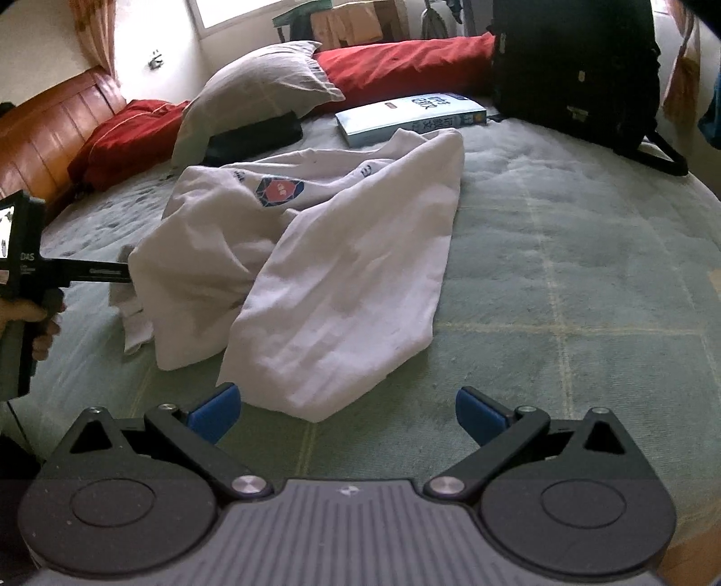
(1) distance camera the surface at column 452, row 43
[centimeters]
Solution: 70.6 cm
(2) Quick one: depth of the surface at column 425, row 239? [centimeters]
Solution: 27.2 cm
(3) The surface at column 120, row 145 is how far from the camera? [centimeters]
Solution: 79.0 cm
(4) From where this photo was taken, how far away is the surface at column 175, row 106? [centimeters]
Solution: 104.6 cm
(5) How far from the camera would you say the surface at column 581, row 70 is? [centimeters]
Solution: 35.8 cm
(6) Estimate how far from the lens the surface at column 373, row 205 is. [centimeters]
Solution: 25.8 cm
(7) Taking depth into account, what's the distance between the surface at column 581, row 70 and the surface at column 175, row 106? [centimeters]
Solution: 136.1 cm
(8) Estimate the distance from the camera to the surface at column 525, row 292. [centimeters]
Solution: 22.7 cm
